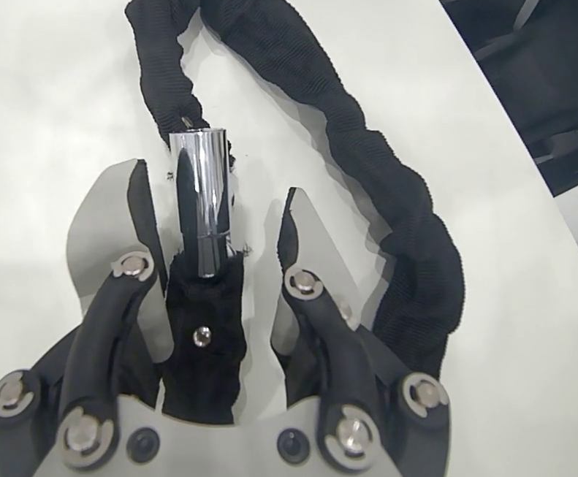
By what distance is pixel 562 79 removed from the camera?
0.505 m

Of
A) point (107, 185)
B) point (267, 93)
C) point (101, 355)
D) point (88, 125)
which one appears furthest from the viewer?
point (267, 93)

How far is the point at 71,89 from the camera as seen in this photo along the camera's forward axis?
5.20 inches

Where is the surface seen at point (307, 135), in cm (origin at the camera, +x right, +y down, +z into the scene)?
(0.9, -4.7, 15.9)

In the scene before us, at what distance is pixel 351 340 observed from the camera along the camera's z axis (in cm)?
8.1

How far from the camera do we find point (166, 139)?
0.130 m

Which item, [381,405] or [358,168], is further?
[358,168]

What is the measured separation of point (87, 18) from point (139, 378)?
16.0 centimetres

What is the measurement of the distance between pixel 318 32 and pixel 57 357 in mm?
177

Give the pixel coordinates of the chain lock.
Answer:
[300, 55]

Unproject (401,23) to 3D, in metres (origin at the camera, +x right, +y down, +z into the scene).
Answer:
(0.061, -0.114, 0.184)

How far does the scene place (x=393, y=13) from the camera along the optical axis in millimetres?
184

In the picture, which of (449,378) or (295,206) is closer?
(295,206)

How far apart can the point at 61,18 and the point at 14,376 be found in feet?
0.512

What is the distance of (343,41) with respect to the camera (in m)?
0.173

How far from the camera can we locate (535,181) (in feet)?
0.624

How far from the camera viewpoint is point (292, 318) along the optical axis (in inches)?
3.37
